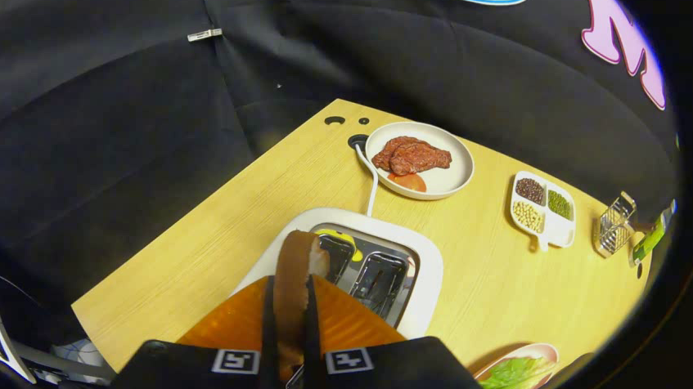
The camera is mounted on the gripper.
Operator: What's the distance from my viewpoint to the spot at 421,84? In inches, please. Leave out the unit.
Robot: 22.3
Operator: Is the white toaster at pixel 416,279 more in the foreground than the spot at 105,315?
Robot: Yes
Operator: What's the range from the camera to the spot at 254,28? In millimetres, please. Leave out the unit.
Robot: 565
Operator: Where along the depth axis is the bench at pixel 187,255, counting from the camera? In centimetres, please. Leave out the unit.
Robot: 33.6
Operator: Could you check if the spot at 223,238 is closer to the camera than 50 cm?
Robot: Yes
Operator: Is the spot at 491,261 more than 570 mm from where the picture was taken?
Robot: No
